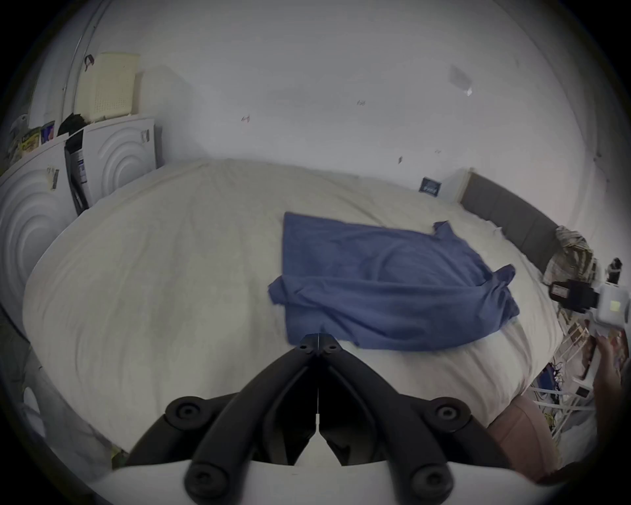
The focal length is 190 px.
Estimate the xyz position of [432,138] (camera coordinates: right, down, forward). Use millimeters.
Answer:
(775, -766, 942)

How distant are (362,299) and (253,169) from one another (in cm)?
76.2

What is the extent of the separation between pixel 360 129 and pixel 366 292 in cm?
104.1

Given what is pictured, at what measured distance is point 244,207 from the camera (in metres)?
0.44

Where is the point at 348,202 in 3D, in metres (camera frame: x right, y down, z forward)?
(0.107, -0.166, 0.591)

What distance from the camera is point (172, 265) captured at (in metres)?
0.26

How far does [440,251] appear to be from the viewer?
1.420ft

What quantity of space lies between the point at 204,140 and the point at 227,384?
4.173 ft

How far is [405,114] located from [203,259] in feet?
4.20

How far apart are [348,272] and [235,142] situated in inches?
42.31

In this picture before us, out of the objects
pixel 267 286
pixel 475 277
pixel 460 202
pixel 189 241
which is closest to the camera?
pixel 267 286

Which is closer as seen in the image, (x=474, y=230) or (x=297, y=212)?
(x=297, y=212)

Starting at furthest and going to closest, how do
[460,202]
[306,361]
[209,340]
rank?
1. [460,202]
2. [209,340]
3. [306,361]

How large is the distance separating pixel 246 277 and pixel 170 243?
0.19m

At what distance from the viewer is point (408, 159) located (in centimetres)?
104.0

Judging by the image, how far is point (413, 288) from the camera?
0.940 feet

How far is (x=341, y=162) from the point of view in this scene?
1056 millimetres

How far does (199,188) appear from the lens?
0.51m

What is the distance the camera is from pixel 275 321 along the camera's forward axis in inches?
8.95

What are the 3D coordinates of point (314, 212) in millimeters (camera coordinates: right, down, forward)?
(-3, -108, 487)

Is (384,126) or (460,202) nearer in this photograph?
(384,126)

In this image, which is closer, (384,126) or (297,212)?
(297,212)

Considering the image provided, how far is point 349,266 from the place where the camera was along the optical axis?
0.33 meters
